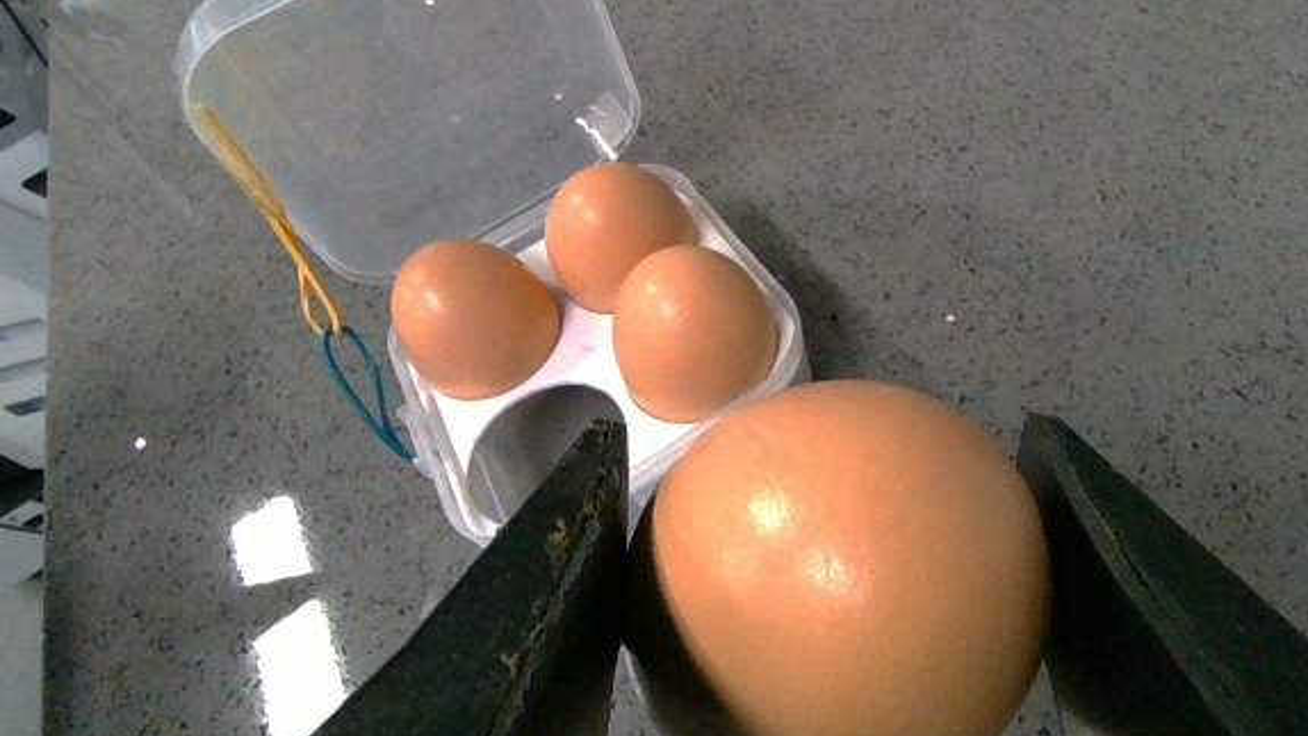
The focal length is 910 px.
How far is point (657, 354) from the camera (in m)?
0.213
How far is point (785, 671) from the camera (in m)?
0.076
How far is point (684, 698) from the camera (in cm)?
8.1
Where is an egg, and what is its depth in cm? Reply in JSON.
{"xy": [844, 593], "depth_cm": 7.6}
